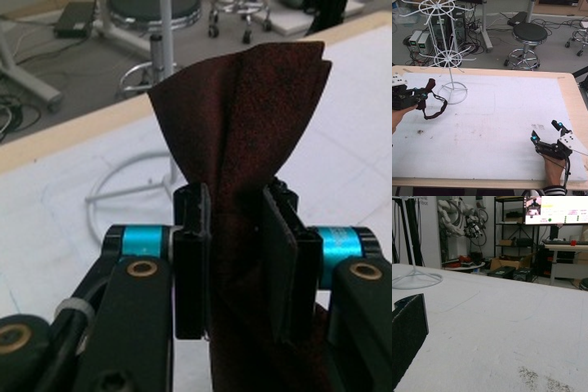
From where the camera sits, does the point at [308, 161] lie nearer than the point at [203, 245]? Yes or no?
No.

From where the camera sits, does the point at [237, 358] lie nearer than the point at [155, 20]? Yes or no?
Yes.

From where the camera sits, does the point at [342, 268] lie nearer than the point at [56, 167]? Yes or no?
Yes.

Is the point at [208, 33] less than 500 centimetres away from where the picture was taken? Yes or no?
Yes.

